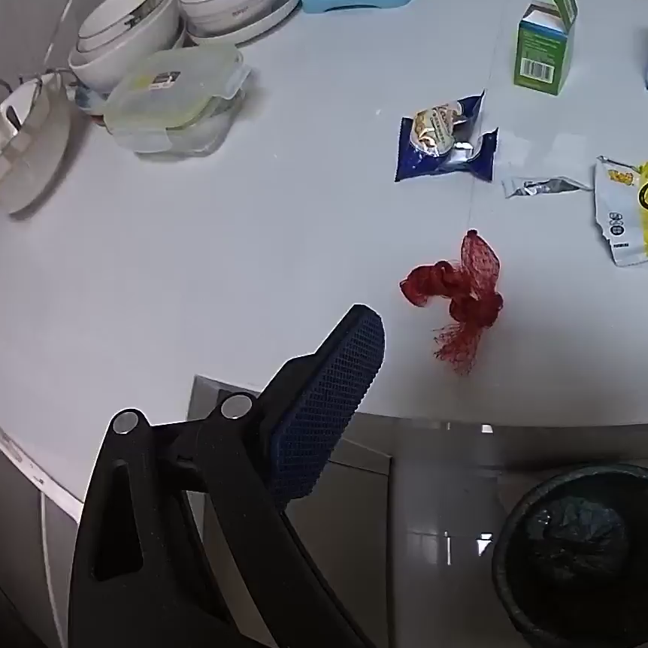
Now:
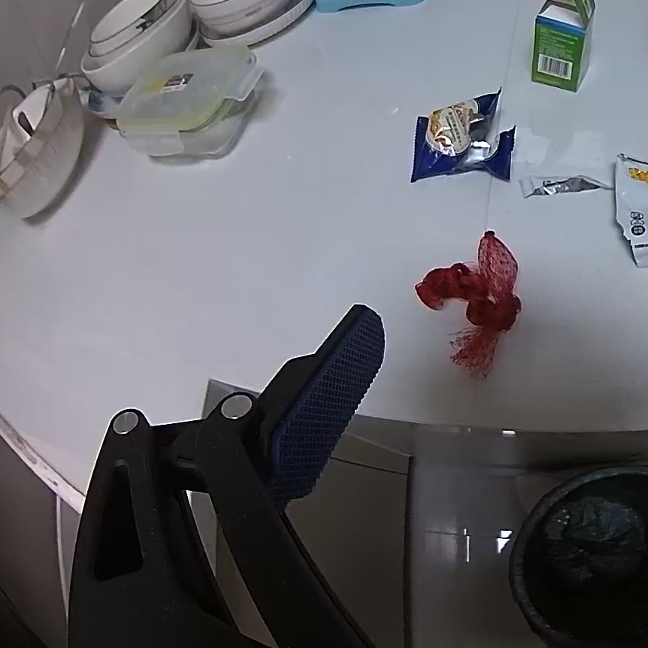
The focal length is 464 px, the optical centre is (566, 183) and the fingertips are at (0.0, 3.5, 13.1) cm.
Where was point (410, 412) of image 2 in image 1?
[394, 407]
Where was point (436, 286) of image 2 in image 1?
[420, 283]
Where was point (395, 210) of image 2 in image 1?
[379, 211]
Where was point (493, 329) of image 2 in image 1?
[476, 325]
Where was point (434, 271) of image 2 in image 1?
[418, 269]
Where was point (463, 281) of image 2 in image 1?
[447, 279]
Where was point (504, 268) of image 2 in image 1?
[486, 266]
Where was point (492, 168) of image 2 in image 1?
[475, 168]
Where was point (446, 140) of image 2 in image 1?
[429, 140]
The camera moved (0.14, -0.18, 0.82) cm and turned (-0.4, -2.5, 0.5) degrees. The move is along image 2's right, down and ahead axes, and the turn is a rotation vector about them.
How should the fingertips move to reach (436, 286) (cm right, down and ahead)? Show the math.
Same point in image 1: (420, 283)
Lens distortion: small
With the camera's turn undone = (420, 283) rotated by (0.4, 2.5, -0.5) degrees = (443, 280)
Parallax in x = 443 - 436 = 7 px, too small to triangulate
Depth ≈ 28.5 cm
Right of the camera ≈ -8.4 cm
Down from the camera ≈ 6.6 cm
Offset = (right, down, depth) - fingertips = (-8.4, 6.6, 28.5) - (0.0, 3.5, 13.1) = (-8.4, 3.1, 15.4) cm
Would the fingertips close on that exact spot? no
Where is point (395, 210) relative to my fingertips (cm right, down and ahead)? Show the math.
Same point in image 1: (379, 211)
Lens distortion: small
With the camera's turn undone = (379, 211) rotated by (0.4, 2.5, -0.5) degrees = (402, 209)
Parallax in x = 402 - 395 = 7 px, too small to triangulate
Depth ≈ 34.5 cm
Right of the camera ≈ -13.4 cm
Down from the camera ≈ 2.1 cm
Offset = (right, down, depth) - fingertips = (-13.4, 2.1, 34.5) - (0.0, 3.5, 13.1) = (-13.4, -1.4, 21.4) cm
Would the fingertips close on that exact spot? no
